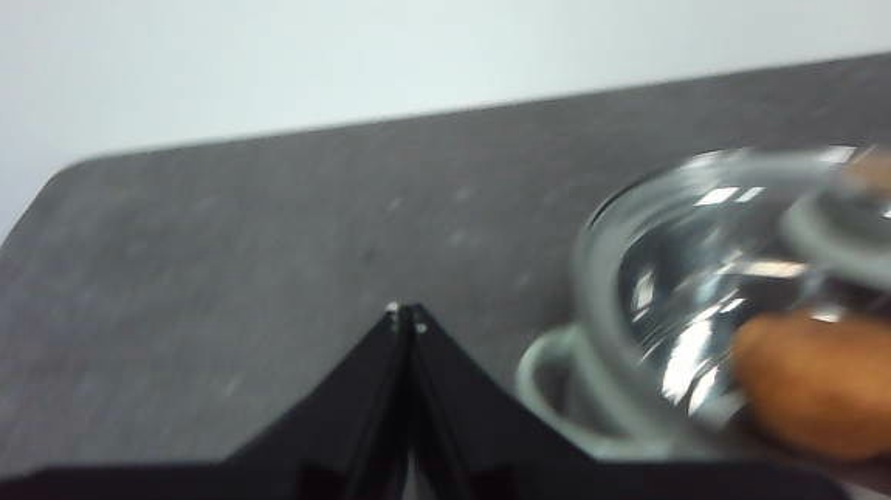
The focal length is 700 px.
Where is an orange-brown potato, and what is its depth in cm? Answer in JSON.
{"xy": [814, 378], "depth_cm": 30.8}
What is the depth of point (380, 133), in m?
0.781
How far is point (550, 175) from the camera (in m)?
0.663
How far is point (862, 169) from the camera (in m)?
0.274
